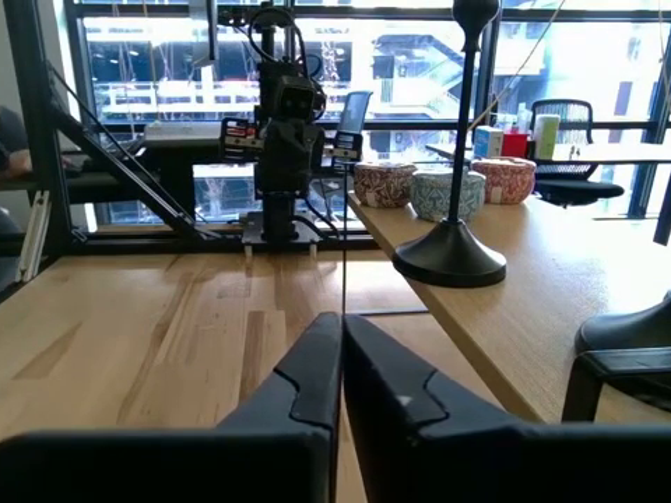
Depth reading at the spot at (129, 281)? (Unit: mm) Answer in JSON.
Answer: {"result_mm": 624}
Depth reading at the spot at (312, 151)? (Unit: mm) Answer in JSON.
Answer: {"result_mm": 601}
Depth reading at the spot at (510, 220)? (Unit: mm) Answer in JSON.
Answer: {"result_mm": 405}
Depth reading at the spot at (325, 162)? (Unit: mm) Answer in JSON.
Answer: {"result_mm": 629}
Depth reading at the spot at (505, 50)? (Unit: mm) Answer in JSON.
Answer: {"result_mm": 3698}
Depth reading at the spot at (610, 400)? (Unit: mm) Answer in JSON.
Answer: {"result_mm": 164}
How far would I have to move to get from the spot at (312, 151) to the spot at (510, 220) in a straight line? (Unit: mm) Answer in JSON.
Answer: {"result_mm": 289}
Depth estimate for the spot at (111, 46), please. (Unit: mm) Answer in JSON.
Answer: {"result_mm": 3316}
